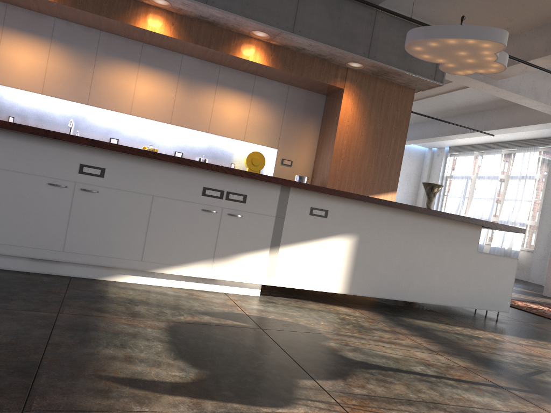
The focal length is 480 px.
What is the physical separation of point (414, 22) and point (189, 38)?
2792 mm

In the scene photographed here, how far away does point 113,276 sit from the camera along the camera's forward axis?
3.44 m

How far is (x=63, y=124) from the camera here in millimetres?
5777

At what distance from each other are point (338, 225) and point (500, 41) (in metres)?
2.40

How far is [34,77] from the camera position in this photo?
5.42m

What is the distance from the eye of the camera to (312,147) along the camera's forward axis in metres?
6.74

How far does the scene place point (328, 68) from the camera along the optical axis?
20.2 ft

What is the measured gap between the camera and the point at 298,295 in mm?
4236

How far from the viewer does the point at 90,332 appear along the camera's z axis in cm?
222

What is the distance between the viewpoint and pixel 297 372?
2.18 m

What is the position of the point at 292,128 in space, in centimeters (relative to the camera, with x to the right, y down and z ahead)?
(-5, -122, 661)

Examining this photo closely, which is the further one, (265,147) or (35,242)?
(265,147)

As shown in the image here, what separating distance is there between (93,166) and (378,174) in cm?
412

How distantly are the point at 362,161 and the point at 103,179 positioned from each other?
3874 mm

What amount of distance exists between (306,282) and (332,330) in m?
0.85

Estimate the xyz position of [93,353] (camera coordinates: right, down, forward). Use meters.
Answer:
(-0.83, 0.56, 1.96)

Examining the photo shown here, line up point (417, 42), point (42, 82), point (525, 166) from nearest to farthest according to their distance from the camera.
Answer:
point (417, 42) < point (42, 82) < point (525, 166)

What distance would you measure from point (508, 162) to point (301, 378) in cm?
1424

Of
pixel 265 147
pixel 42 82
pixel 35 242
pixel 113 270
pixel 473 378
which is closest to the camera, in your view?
pixel 473 378

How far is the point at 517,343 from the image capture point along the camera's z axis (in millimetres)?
3837

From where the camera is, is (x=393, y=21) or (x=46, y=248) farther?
(x=393, y=21)

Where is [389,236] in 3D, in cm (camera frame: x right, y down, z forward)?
(83, 17, 420)

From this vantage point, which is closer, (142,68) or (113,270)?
(113,270)
